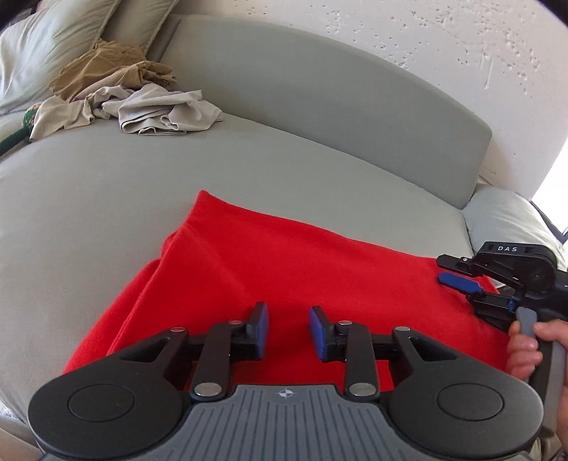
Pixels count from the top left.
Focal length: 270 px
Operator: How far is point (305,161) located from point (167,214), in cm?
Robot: Roughly 26 centimeters in a straight line.
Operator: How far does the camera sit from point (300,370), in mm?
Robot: 137 millimeters, roughly.
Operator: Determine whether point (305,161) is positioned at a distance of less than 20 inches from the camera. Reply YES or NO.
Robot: YES
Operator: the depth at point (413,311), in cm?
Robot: Roughly 20 centimeters from the viewpoint.
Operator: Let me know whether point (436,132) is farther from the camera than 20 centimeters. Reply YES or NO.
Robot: YES
